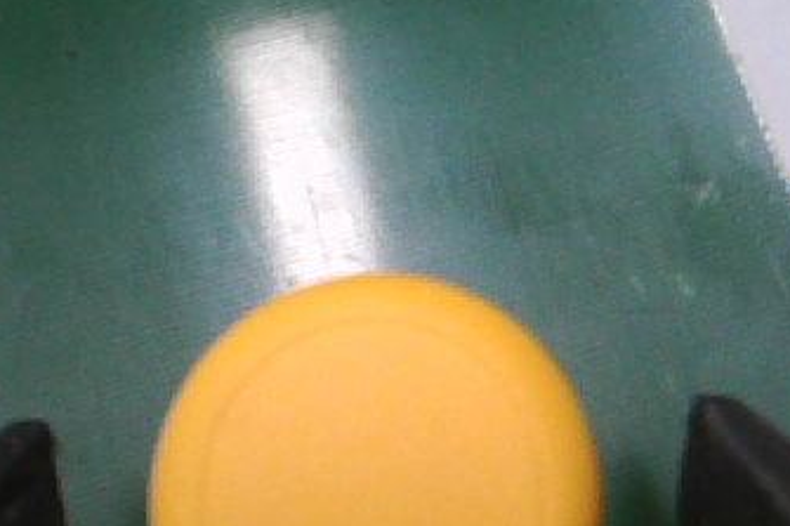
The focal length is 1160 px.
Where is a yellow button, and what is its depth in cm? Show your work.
Location: (378, 470)
Edges: (149, 509), (600, 509)
Size in pixels = 600 - 149 = 451 px
True size ≈ 4.1 cm
Depth = focal length * true size / size in pixels = 1160 * 4.1 / 451 = 10.5 cm
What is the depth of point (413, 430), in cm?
10.3
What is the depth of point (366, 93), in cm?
18.7
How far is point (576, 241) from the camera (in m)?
0.178
